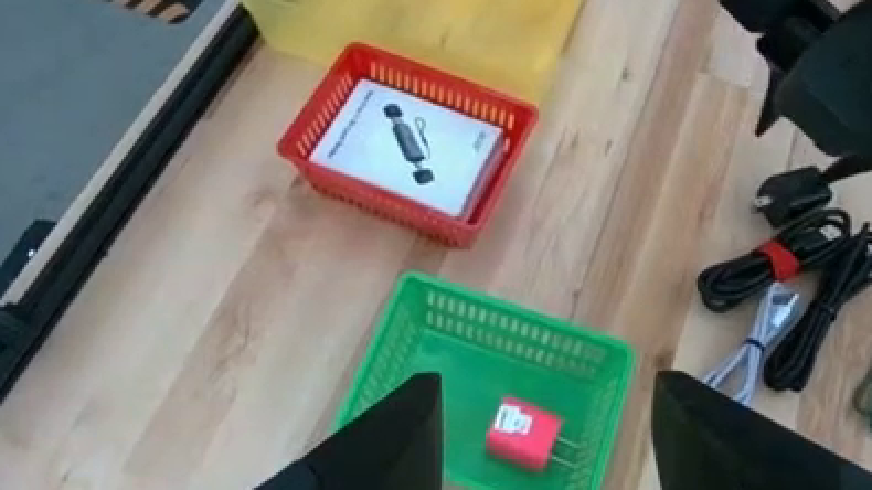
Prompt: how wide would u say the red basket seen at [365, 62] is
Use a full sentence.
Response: The breadth of the red basket seen at [365, 62] is about 14.9 centimeters.

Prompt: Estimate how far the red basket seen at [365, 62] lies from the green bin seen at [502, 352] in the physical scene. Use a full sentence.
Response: In the real scene, the green bin seen at [502, 352] and the red basket seen at [365, 62] are separated by 24.0 centimeters, point to point.

